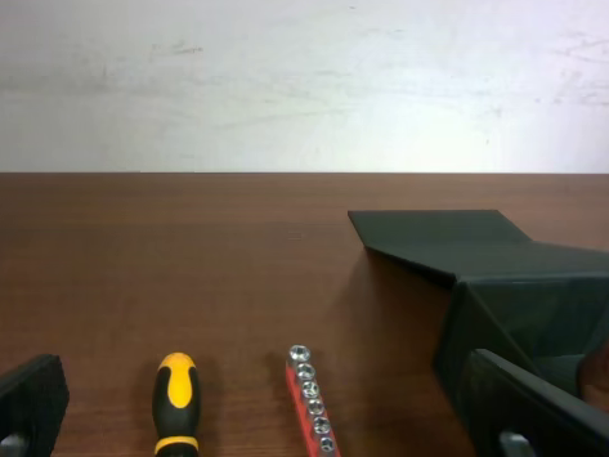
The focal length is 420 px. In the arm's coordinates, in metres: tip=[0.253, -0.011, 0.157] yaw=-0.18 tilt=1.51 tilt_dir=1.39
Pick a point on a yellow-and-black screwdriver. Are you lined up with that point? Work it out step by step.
Yellow-and-black screwdriver: pixel (175, 410)
Spot straight below the gripper: below the picture
Offset right in the picture ~ -0.049 m
Offset up in the picture ~ 0.097 m
Picture right, in the arm's axes = (cos(yaw), sin(yaw)) = (cos(-0.18), sin(-0.18)) = (0.984, -0.179)
Picture up, in the arm's axes = (-sin(yaw), cos(yaw)) = (0.179, 0.984)
Move = offset right * picture right + offset up * picture up = -0.049 * (0.984, -0.179) + 0.097 * (0.179, 0.984) = (-0.031, 0.104) m
New position = tip + move = (0.253, -0.011) + (-0.031, 0.104) = (0.222, 0.093) m
Length of the move = sqrt((-0.031)**2 + 0.104**2) = 0.109 m
Lined up (within 0.02 m)? 0.109 >= 0.02, so no
